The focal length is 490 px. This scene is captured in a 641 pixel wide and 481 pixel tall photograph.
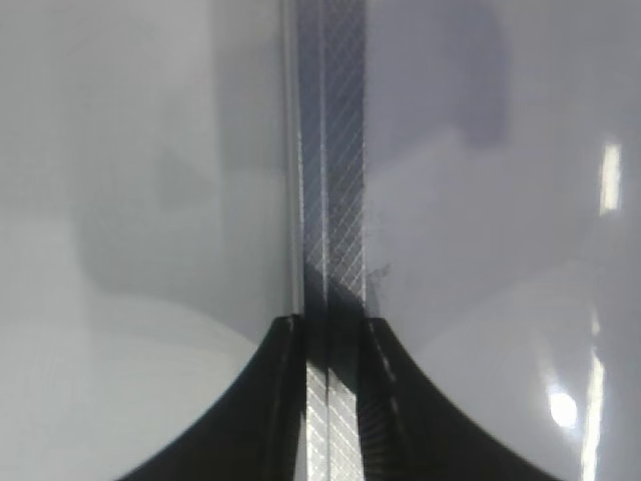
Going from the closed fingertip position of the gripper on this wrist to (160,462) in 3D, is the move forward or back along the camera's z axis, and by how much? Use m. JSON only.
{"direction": "back", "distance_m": 0.055}

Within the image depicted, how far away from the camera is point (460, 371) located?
15.0 centimetres

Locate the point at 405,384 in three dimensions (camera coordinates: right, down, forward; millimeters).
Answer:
(15, 28, 86)

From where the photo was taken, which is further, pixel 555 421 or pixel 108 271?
pixel 555 421

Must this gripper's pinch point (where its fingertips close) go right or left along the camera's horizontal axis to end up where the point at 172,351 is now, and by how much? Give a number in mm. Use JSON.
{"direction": "left", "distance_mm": 39}

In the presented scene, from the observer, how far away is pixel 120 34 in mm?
104

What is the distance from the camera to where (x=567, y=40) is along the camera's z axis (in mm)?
136

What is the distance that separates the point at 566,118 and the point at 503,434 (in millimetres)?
98

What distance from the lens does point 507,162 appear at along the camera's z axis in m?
0.140

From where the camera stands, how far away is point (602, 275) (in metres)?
0.155

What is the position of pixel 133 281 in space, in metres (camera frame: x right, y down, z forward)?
(-0.044, 0.013, 0.116)

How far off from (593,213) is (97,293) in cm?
13.9

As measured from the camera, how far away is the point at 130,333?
0.388 ft

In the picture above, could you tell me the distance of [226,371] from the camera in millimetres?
126

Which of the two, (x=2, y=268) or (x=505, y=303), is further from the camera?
(x=505, y=303)

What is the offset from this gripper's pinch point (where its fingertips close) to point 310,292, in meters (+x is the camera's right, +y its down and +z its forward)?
(-0.005, -0.014, 0.008)

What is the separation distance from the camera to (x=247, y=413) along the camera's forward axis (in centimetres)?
7.8

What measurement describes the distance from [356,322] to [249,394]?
0.052 m

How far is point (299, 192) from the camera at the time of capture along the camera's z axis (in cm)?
12.6

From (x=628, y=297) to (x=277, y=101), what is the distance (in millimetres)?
126

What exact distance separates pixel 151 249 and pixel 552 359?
0.413ft

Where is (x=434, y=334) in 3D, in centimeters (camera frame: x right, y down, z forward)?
(3.4, 3.3, 14.6)

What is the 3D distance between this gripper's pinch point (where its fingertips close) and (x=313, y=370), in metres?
0.013

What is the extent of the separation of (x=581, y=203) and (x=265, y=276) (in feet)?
0.315
